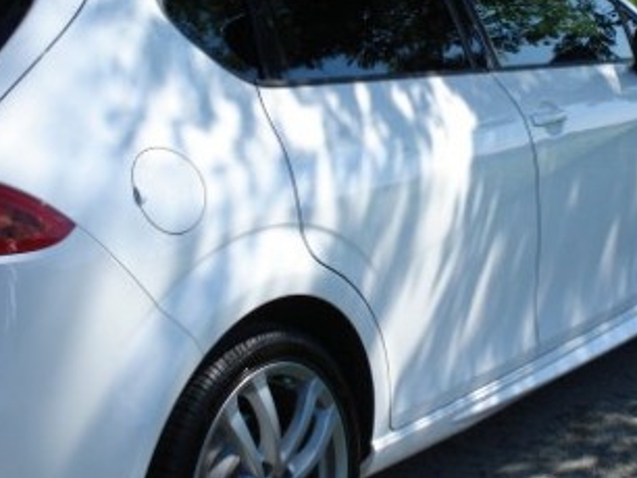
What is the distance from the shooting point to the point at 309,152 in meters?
3.40

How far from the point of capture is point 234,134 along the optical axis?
3221mm

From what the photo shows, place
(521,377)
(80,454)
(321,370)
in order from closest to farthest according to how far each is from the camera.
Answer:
(80,454), (321,370), (521,377)

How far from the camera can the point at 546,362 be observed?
4.38m

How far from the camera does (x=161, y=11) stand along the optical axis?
324cm

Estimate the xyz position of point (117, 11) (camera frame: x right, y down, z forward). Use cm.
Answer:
(-45, -51, 314)

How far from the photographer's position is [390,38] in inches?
156

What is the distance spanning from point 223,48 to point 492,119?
1016 mm

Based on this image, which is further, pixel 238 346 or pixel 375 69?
pixel 375 69

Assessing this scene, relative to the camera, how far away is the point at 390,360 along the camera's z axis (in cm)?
365

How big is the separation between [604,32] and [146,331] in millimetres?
2666

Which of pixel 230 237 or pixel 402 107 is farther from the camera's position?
pixel 402 107

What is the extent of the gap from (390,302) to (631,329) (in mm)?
1540

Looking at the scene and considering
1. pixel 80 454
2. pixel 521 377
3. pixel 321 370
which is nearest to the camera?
pixel 80 454

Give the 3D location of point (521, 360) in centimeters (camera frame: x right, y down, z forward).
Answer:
(61, 37, 425)

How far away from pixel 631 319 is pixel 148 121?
2.41m

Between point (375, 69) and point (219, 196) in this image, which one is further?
point (375, 69)

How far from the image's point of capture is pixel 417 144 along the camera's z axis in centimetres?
374

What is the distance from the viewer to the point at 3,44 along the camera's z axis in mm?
2948

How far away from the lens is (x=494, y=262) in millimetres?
4009

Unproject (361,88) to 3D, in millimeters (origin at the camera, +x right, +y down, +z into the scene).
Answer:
(112, -400, 3709)

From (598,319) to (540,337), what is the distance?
1.45 feet

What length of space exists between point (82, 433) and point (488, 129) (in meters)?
1.68
